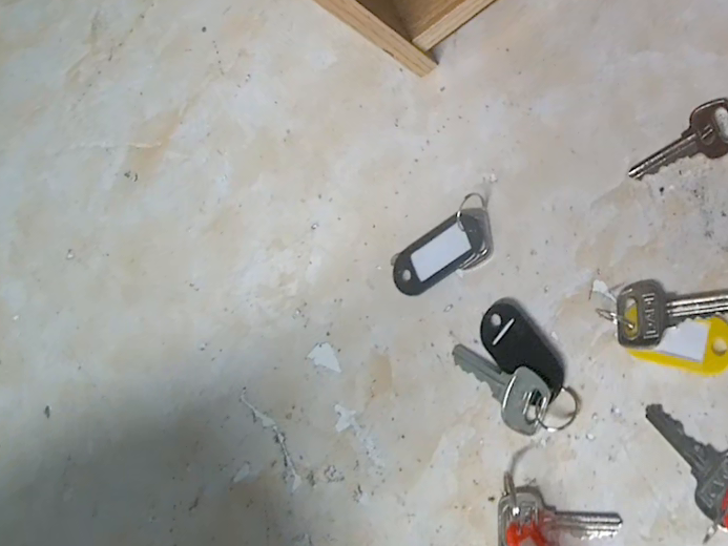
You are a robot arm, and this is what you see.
* **depth offset the point at (326, 238) relative to the point at (711, 541):** 13.4 centimeters
* **the point at (168, 496) distance from viewpoint:** 41.5 centimeters
* **d(the point at (623, 341), the point at (475, 357)):** 6.9 centimeters
